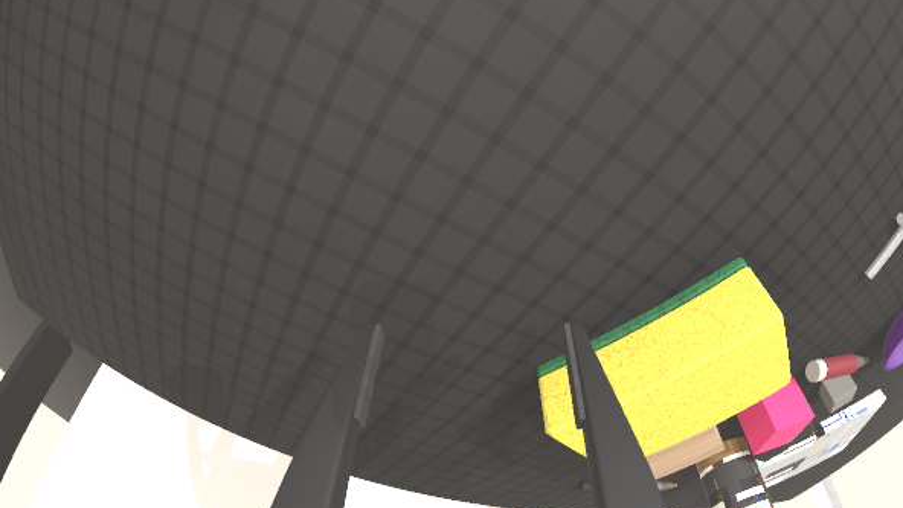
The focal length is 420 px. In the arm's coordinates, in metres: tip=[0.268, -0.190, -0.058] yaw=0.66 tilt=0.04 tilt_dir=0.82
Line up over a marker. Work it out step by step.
Marker: pixel (835, 366)
Going straight down, the gripper lands at: (471, 268)
Error right in the picture ~ 0.255 m
Error up in the picture ~ -0.110 m
Picture right, in the arm's axes = (cos(yaw), sin(yaw)) = (cos(0.66), sin(0.66)) = (0.790, 0.613)
Picture up, in the arm's axes = (-sin(yaw), cos(yaw)) = (-0.613, 0.790)
Move = error right * picture right + error up * picture up = 0.255 * (0.790, 0.613) + (-0.110) * (-0.613, 0.790) = (0.269, 0.069) m
Target = tip + move = (0.268, -0.190) + (0.269, 0.069) = (0.537, -0.121) m
Length of the move = sqrt(0.269**2 + 0.069**2) = 0.278 m
Already lined up (within 0.02 m)? 0.278 >= 0.02, so no
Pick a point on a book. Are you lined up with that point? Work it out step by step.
Book: pixel (819, 438)
Going straight down, the gripper lands at: (471, 268)
Error right in the picture ~ 0.350 m
Error up in the picture ~ -0.264 m
Picture right, in the arm's axes = (cos(yaw), sin(yaw)) = (cos(0.66), sin(0.66)) = (0.790, 0.613)
Picture up, in the arm's axes = (-sin(yaw), cos(yaw)) = (-0.613, 0.790)
Move = error right * picture right + error up * picture up = 0.350 * (0.790, 0.613) + (-0.264) * (-0.613, 0.790) = (0.438, 0.006) m
Target = tip + move = (0.268, -0.190) + (0.438, 0.006) = (0.706, -0.184) m
Length of the move = sqrt(0.438**2 + 0.006**2) = 0.438 m
Lined up (within 0.02 m)? 0.438 >= 0.02, so no
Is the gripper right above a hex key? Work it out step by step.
Hex key: pixel (890, 246)
Going straight down, the gripper lands at: (471, 268)
Error right in the picture ~ 0.245 m
Error up in the picture ~ -0.007 m, after correcting for the viewing angle (in raw pixels, the point is above the landing spot)
Picture right, in the arm's axes = (cos(yaw), sin(yaw)) = (cos(0.66), sin(0.66)) = (0.790, 0.613)
Picture up, in the arm's axes = (-sin(yaw), cos(yaw)) = (-0.613, 0.790)
Move = error right * picture right + error up * picture up = 0.245 * (0.790, 0.613) + (-0.007) * (-0.613, 0.790) = (0.198, 0.145) m
Target = tip + move = (0.268, -0.190) + (0.198, 0.145) = (0.466, -0.045) m
Length of the move = sqrt(0.198**2 + 0.145**2) = 0.245 m
Lined up (within 0.02 m)? 0.245 >= 0.02, so no
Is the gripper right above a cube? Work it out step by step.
Cube: pixel (775, 418)
Going straight down, the gripper lands at: (471, 268)
Error right in the picture ~ 0.195 m
Error up in the picture ~ -0.130 m
Picture right, in the arm's axes = (cos(yaw), sin(yaw)) = (cos(0.66), sin(0.66)) = (0.790, 0.613)
Picture up, in the arm's axes = (-sin(yaw), cos(yaw)) = (-0.613, 0.790)
Move = error right * picture right + error up * picture up = 0.195 * (0.790, 0.613) + (-0.130) * (-0.613, 0.790) = (0.234, 0.017) m
Target = tip + move = (0.268, -0.190) + (0.234, 0.017) = (0.502, -0.173) m
Length of the move = sqrt(0.234**2 + 0.017**2) = 0.235 m
Lined up (within 0.02 m)? 0.235 >= 0.02, so no
